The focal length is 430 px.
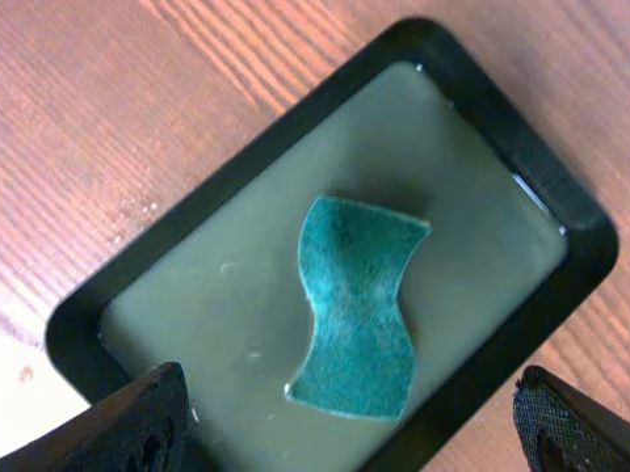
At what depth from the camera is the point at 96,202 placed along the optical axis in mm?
259

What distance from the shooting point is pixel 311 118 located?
251 mm

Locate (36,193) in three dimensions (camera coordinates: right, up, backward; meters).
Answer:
(-0.160, 0.024, -0.258)

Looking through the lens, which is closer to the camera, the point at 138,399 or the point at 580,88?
the point at 138,399

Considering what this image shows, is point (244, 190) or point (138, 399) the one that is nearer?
point (138, 399)

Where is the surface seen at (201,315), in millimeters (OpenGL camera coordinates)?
(-65, -46, -254)

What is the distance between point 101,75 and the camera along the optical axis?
0.867ft

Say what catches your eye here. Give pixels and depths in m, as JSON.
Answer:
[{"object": "teal sponge", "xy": [356, 308], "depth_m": 0.230}]

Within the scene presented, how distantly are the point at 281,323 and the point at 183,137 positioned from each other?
126 mm

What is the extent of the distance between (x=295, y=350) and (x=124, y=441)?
186mm

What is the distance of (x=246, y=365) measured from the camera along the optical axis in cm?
25.4

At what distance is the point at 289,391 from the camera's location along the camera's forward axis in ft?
0.76

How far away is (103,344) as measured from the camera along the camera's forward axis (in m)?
0.25

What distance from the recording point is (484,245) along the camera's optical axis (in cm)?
26.3

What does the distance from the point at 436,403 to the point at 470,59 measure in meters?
0.20

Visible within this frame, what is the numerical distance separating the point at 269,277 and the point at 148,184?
0.296ft

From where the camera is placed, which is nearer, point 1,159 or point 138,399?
point 138,399

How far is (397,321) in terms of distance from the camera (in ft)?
0.77
